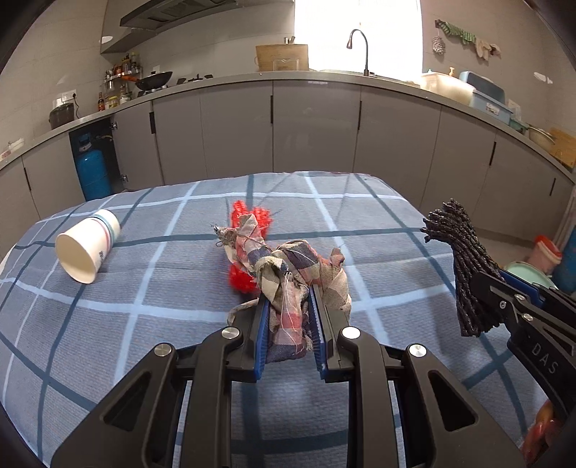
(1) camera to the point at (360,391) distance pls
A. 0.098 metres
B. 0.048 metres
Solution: B
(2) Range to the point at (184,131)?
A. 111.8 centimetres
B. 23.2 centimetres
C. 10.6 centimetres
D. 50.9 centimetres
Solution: A
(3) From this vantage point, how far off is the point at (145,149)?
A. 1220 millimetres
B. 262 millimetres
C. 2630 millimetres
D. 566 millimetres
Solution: A
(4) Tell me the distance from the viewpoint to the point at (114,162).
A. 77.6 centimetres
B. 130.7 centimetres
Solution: B
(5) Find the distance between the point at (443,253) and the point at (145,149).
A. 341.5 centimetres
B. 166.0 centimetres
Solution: B
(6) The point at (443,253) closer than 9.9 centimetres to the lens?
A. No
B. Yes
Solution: A
